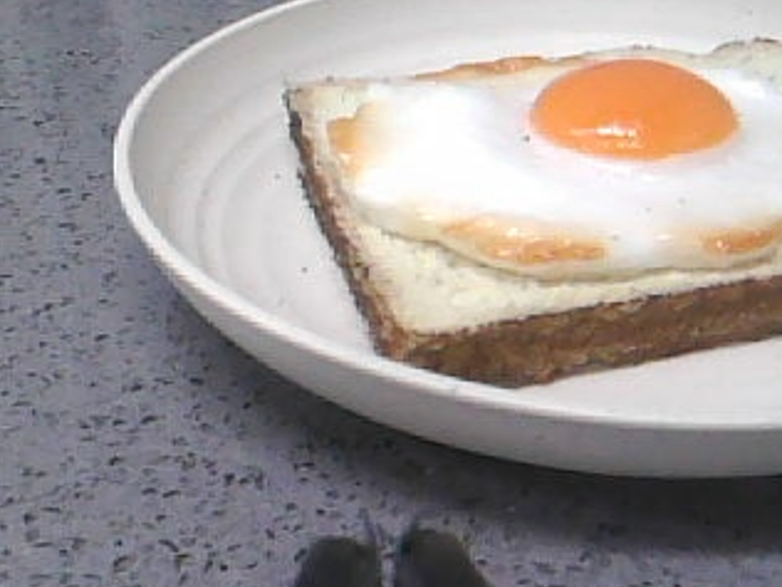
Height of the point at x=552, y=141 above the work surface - 2.5 centimeters.
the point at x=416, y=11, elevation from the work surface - 2.1 centimeters.
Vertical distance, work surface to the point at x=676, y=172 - 2.5 centimeters.
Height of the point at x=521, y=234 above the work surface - 2.2 centimeters.
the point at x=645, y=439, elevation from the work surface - 2.2 centimeters.
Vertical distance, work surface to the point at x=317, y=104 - 2.0 centimeters.
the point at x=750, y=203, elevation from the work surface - 2.2 centimeters.
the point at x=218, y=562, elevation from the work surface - 0.0 centimeters.
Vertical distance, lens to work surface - 13.2 centimeters.
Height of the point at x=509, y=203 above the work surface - 2.4 centimeters.
